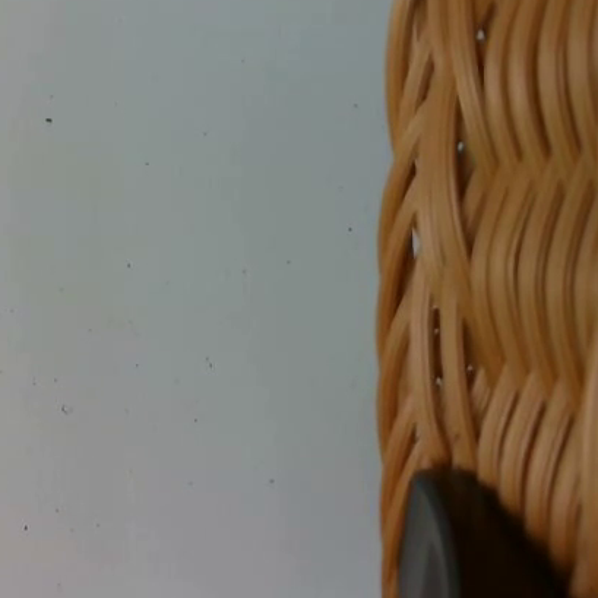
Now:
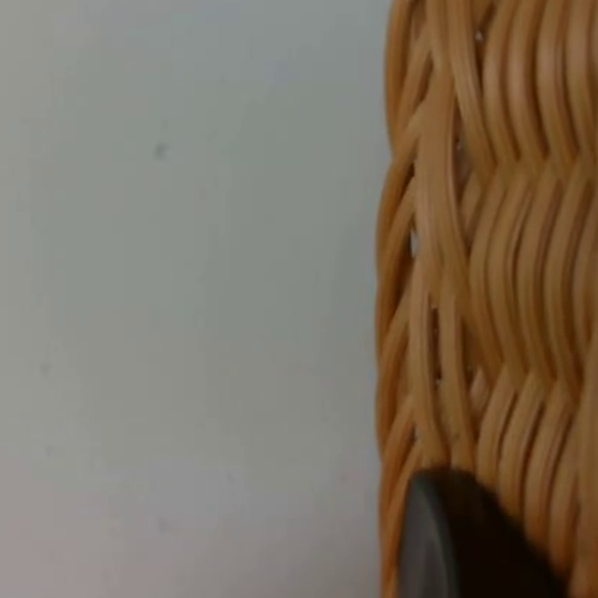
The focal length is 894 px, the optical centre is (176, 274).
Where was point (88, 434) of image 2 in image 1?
[10, 337]
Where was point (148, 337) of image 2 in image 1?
[51, 263]
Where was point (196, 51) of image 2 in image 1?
[71, 44]
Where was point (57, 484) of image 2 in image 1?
out of view
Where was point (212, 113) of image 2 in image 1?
[88, 90]
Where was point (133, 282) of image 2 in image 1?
[36, 224]
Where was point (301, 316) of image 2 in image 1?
[172, 239]
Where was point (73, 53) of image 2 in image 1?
out of view
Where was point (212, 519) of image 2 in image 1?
[112, 393]
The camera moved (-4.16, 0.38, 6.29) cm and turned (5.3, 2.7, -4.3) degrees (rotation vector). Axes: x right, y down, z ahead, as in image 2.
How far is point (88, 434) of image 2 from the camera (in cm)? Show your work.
Same point in image 1: (10, 337)
Lens distortion: small
Corrected for the turn = (10, 337) rotated by (-5.3, -2.7, 4.3) degrees = (-43, 407)
Disparity in x = -43 − 88 = -131 px
Pixels from centre = -43 − 176 = -219 px
Depth = (focal length × move right − pixels from centre × move ahead) ÷ disparity = (894 × (-4.16) − (-219) × 6.29) ÷ (-131) = (-3719.04 − (-1377.51)) ÷ (-131) = -2341.53 ÷ (-131) = 17.9 cm
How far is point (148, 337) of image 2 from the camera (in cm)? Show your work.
Same point in image 1: (51, 263)
Lens distortion: small
Corrected for the turn = (51, 263) rotated by (-5.3, -2.7, 4.3) degrees = (5, 335)
Disparity in x = 5 − 148 = -143 px
Pixels from centre = 5 − 176 = -171 px
Depth = (focal length × move right − pixels from centre × move ahead) ÷ disparity = (894 × (-4.16) − (-171) × 6.29) ÷ (-143) = (-3719.04 − (-1075.59)) ÷ (-143) = -2643.45 ÷ (-143) = 18.5 cm
